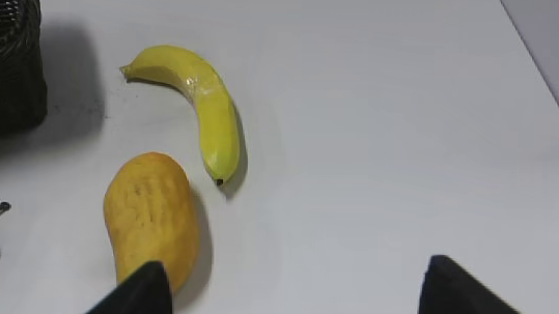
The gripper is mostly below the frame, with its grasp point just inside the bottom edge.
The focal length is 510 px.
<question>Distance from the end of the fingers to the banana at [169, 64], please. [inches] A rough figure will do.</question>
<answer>15 inches</answer>
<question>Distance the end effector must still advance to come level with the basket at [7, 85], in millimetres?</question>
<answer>305 millimetres</answer>
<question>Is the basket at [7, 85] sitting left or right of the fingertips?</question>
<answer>left</answer>
